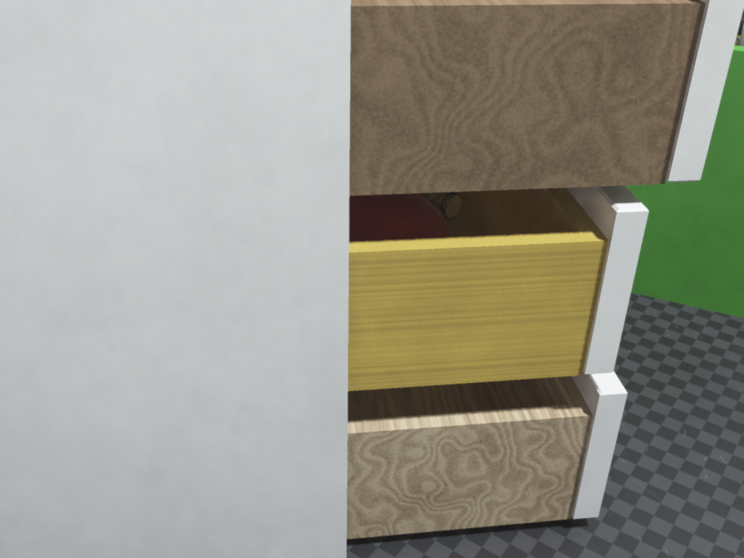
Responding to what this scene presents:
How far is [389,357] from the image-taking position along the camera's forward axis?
0.31 metres

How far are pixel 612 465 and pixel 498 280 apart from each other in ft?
0.55

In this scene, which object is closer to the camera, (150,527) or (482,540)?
(150,527)

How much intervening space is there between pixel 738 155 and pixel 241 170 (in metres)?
0.35

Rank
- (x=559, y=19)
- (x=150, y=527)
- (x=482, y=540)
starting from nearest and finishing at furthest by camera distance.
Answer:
(x=559, y=19)
(x=150, y=527)
(x=482, y=540)

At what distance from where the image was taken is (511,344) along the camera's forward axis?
314 millimetres

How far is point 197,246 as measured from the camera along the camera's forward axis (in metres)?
0.26

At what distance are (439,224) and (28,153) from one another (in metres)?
0.15

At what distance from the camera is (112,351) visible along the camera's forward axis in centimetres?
27.8

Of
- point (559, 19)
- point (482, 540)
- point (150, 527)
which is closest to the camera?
point (559, 19)

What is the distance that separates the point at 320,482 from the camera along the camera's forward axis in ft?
1.06

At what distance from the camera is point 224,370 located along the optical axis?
28.8cm

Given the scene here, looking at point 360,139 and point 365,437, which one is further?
point 365,437

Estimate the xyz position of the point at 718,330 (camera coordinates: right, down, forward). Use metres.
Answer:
(0.223, 0.033, 0.517)

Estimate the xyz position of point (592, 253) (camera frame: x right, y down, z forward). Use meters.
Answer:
(0.081, -0.009, 0.297)

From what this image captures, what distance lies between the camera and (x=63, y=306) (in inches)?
10.47

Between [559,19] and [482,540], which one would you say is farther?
[482,540]

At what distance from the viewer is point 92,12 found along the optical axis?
0.723 ft

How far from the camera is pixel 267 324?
0.28 meters

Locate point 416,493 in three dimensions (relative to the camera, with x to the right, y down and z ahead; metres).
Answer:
(0.019, 0.093, 0.350)

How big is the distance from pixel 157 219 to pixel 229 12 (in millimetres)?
69

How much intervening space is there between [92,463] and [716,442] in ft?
1.03
